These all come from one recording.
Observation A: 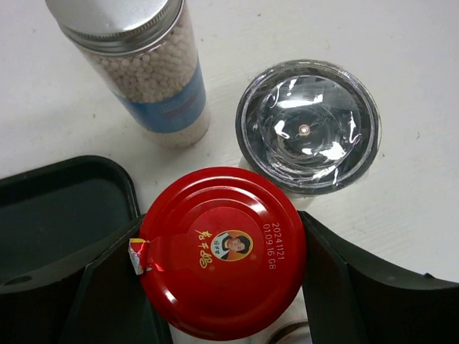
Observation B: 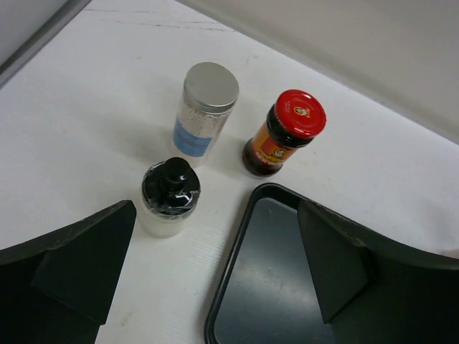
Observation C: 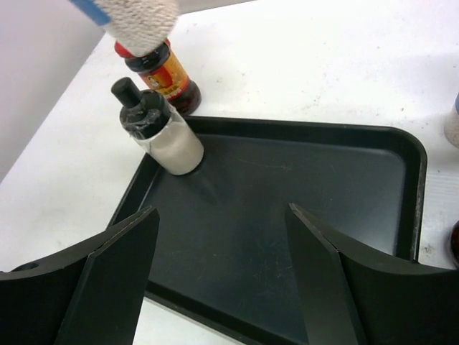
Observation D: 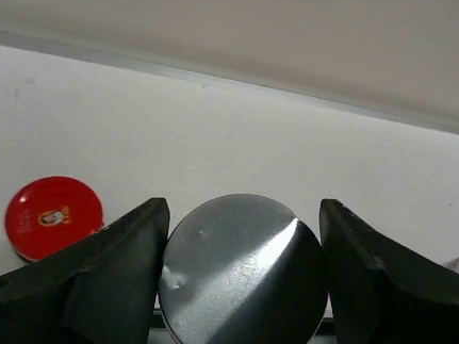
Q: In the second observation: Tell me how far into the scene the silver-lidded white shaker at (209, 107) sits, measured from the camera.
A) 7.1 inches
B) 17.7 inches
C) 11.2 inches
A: C) 11.2 inches
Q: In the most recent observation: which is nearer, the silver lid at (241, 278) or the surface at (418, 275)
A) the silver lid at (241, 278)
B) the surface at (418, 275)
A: B) the surface at (418, 275)
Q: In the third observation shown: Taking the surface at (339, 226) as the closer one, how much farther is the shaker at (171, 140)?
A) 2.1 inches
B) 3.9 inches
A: A) 2.1 inches
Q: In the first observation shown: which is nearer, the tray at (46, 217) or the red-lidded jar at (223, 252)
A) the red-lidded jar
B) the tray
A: A) the red-lidded jar
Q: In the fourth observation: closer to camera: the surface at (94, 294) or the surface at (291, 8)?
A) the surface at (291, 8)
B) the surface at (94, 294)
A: B) the surface at (94, 294)
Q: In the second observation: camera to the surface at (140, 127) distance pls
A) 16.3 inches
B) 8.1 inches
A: A) 16.3 inches
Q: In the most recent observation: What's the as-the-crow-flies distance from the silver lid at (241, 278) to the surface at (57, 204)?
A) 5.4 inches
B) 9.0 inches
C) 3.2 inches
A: B) 9.0 inches
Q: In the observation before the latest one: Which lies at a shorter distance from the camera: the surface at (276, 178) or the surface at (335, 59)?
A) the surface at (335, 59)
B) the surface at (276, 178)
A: B) the surface at (276, 178)
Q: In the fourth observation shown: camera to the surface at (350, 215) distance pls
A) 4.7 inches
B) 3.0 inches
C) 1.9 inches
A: A) 4.7 inches
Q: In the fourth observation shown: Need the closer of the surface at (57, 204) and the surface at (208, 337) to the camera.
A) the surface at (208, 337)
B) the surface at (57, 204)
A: A) the surface at (208, 337)
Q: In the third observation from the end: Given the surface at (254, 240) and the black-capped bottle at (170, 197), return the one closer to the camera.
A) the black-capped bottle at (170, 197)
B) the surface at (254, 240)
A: A) the black-capped bottle at (170, 197)
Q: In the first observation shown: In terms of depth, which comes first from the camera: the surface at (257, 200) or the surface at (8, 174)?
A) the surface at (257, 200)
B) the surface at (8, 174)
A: A) the surface at (257, 200)
